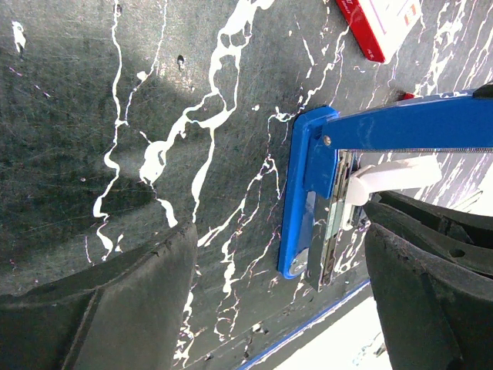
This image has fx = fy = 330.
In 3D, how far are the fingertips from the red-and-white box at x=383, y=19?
12.6 centimeters
